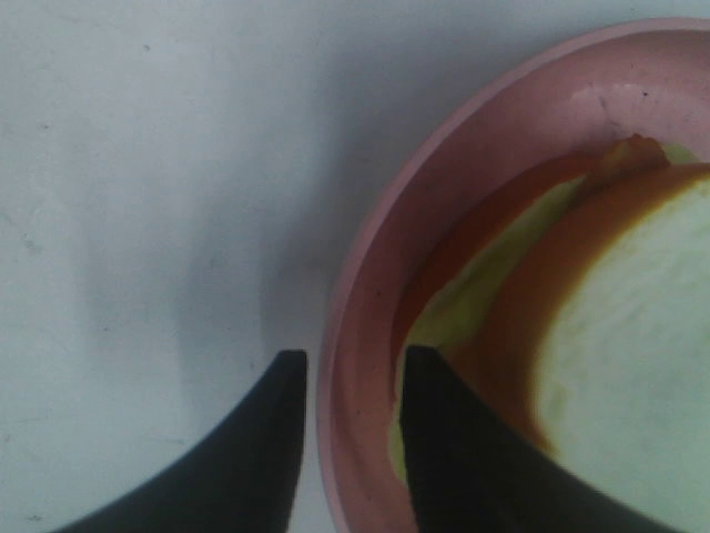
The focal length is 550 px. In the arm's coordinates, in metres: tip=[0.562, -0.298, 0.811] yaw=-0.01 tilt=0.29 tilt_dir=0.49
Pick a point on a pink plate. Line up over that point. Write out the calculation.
Pink plate: at (366, 334)
Where the gripper would land: (327, 343)
Error right in the image: about 0.015 m
Error up in the image: about -0.004 m
Image right, in the arm's axes = (cos(yaw), sin(yaw)) = (cos(-0.01), sin(-0.01)) = (1.000, -0.010)
Image up, in the arm's axes = (-sin(yaw), cos(yaw)) = (0.010, 1.000)
Move = error right * image right + error up * image up = 0.015 * (1.000, -0.010) + (-0.004) * (0.010, 1.000) = (0.015, -0.004) m
Target = tip + move = (0.562, -0.298) + (0.015, -0.004) = (0.577, -0.302) m
Length of the move = sqrt(0.015^2 + (-0.004)^2) = 0.016 m
Lined up to begin with (within 0.02 m)? 0.016 < 0.02, so yes
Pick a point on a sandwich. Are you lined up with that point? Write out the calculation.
Sandwich: at (621, 334)
Where the gripper would land: (327, 343)
Error right in the image: about 0.071 m
Error up in the image: about 0.006 m
Image right, in the arm's axes = (cos(yaw), sin(yaw)) = (cos(-0.01), sin(-0.01)) = (1.000, -0.010)
Image up, in the arm's axes = (-sin(yaw), cos(yaw)) = (0.010, 1.000)
Move = error right * image right + error up * image up = 0.071 * (1.000, -0.010) + 0.006 * (0.010, 1.000) = (0.071, 0.005) m
Target = tip + move = (0.562, -0.298) + (0.071, 0.005) = (0.633, -0.293) m
Length of the move = sqrt(0.071^2 + 0.005^2) = 0.071 m
Lined up (within 0.02 m)? 0.071 >= 0.02, so no
